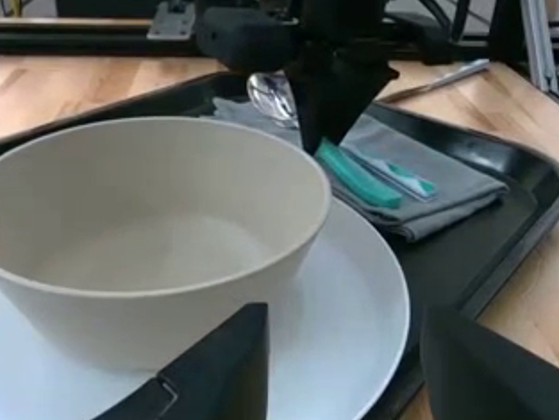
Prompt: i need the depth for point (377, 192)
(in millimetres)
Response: I'd estimate 395 millimetres.

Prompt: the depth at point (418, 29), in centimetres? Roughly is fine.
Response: I'd say 41 centimetres.

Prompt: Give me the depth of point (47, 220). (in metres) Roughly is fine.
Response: 0.31 metres from the camera.

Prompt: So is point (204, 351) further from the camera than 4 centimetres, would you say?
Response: Yep

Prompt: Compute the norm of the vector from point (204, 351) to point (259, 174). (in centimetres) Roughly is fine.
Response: My estimate is 25 centimetres.

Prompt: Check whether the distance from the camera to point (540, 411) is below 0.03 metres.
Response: Nope

